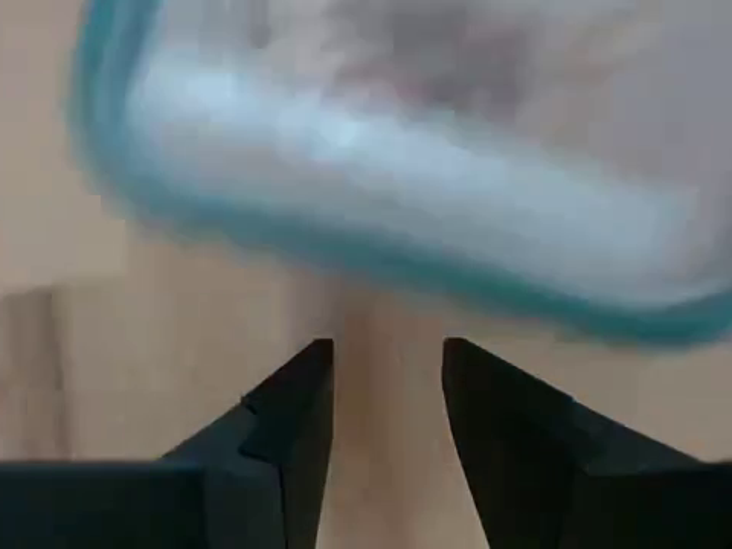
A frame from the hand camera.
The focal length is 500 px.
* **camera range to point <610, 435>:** 65 millimetres
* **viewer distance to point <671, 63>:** 143 millimetres
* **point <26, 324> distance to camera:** 150 millimetres
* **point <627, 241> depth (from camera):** 143 millimetres
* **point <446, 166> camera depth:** 146 millimetres
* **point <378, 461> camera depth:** 137 millimetres
